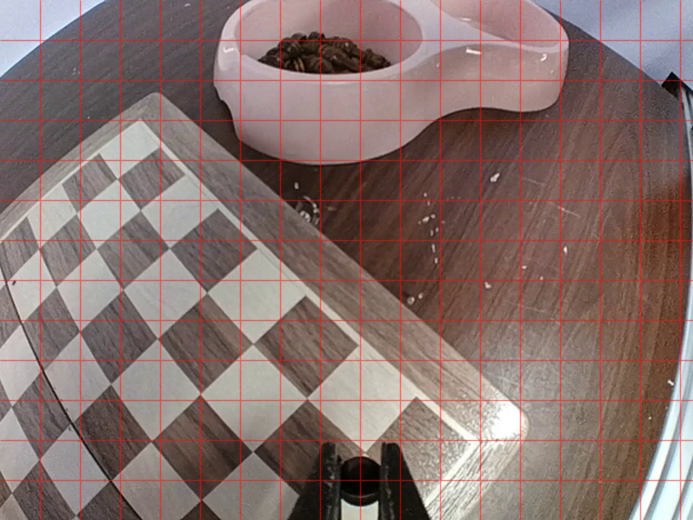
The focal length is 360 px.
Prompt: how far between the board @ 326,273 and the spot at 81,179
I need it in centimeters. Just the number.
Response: 15.6

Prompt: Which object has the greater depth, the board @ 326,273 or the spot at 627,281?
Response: spot at 627,281

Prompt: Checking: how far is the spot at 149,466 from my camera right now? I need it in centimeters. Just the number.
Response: 11.5

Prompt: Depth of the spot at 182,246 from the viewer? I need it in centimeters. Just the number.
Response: 15.4

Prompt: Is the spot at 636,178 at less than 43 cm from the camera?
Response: yep

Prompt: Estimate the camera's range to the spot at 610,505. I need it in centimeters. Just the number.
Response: 14.0

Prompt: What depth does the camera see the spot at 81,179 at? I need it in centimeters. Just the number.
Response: 16.5

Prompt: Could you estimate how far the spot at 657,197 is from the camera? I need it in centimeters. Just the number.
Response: 23.5

